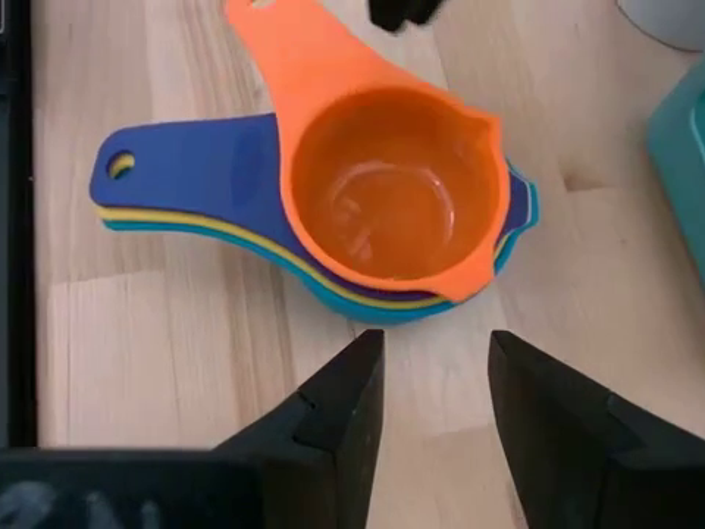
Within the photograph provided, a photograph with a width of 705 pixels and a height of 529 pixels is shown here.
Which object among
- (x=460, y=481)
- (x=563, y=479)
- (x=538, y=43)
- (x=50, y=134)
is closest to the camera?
(x=563, y=479)

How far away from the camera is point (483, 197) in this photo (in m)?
0.15

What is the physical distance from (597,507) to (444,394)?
0.464 feet

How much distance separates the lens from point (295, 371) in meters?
0.20

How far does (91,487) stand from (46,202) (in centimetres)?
21.0

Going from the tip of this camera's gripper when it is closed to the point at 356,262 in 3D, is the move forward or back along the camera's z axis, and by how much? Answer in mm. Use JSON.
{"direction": "forward", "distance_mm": 57}

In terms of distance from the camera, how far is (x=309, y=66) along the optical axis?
0.510ft

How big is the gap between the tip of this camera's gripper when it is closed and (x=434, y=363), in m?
0.10

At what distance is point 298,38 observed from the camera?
157mm

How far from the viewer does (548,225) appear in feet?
0.72

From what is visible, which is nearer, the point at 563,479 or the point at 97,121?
the point at 563,479

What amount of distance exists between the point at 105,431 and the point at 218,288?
0.07 metres

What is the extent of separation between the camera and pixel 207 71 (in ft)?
0.76

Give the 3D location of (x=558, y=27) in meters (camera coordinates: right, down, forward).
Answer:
(0.113, -0.130, 0.251)

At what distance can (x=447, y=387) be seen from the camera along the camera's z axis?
0.651 ft

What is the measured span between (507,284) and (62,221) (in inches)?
7.62

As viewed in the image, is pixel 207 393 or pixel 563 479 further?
pixel 207 393

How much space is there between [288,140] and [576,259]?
0.15 metres

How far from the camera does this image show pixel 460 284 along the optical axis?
0.14 metres

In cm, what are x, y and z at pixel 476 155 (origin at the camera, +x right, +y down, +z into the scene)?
(4.1, -3.6, 15.2)

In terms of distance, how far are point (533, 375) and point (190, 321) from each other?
0.511ft

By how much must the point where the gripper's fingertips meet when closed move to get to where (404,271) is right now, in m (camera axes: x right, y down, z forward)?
(-0.001, -0.016, 0.055)

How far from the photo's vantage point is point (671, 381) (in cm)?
20.5

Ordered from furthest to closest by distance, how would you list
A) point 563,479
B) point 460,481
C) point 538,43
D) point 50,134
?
point 538,43
point 50,134
point 460,481
point 563,479

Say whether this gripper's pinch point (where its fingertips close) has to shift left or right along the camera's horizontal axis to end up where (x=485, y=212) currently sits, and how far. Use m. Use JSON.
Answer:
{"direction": "right", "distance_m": 0.023}

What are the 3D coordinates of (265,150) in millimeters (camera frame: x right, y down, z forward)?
(-28, -37, 159)
